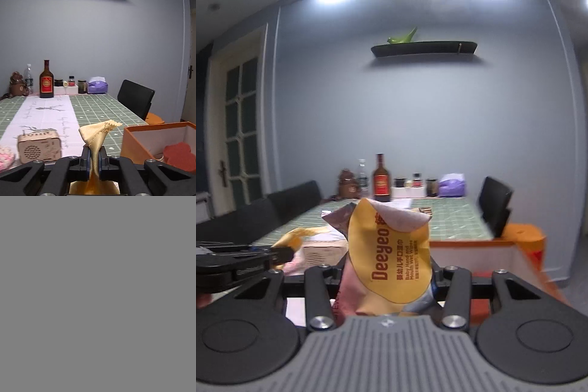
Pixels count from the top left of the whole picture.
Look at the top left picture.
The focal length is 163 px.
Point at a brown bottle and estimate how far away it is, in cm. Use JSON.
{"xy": [46, 83], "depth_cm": 101.4}
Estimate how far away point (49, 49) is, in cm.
110.1
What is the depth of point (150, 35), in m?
1.248
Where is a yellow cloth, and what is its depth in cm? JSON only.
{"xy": [97, 134], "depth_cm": 15.6}
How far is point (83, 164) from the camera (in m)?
0.110
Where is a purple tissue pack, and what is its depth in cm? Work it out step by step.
Pixel: (98, 87)
Opposite edges: (87, 85), (108, 85)
Size in the image = 108 - 87 = 21 px
Actual size ≈ 15.5 cm
Distance = focal length * actual size / size in the image = 163 * 15.5 / 21 = 120.3 cm
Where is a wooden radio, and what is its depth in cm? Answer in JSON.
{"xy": [39, 148], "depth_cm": 38.3}
